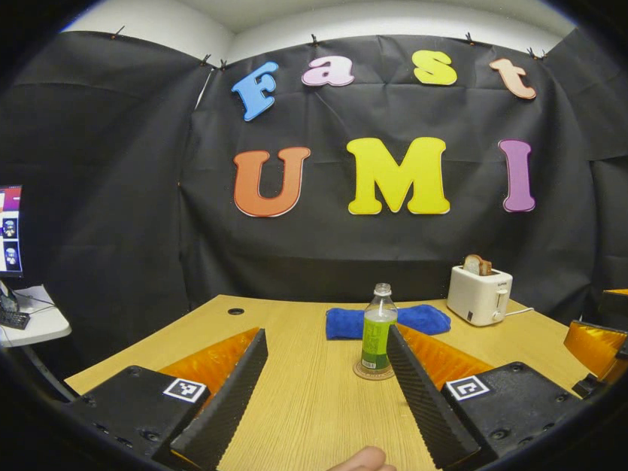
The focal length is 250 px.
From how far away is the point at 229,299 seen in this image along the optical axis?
31.76 inches

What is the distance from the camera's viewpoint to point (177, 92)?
0.781 metres

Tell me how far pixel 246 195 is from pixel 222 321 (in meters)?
0.494

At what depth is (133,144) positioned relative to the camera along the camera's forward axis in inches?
26.06

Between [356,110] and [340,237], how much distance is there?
1.655 feet

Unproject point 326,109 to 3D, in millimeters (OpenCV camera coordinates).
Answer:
(39, -522, 767)

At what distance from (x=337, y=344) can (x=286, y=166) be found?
0.650 m

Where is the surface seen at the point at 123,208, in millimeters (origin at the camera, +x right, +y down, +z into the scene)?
(-683, -108, 658)

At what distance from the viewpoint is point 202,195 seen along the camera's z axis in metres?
0.858

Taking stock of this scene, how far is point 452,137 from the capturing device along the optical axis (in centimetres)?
63.7

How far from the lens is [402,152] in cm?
68.7

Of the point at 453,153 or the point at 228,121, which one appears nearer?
the point at 453,153

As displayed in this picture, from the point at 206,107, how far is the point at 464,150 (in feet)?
3.545

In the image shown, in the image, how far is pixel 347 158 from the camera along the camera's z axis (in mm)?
748

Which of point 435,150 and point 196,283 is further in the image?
point 196,283

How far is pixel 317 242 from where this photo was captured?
77.1 centimetres

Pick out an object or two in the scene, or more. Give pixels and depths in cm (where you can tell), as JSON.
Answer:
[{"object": "boxy white toaster", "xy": [478, 295], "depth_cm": 50.0}, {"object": "round coaster", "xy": [372, 374], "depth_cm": 36.3}, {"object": "clear plastic water bottle", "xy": [377, 329]}]

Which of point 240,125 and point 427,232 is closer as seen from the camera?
point 427,232
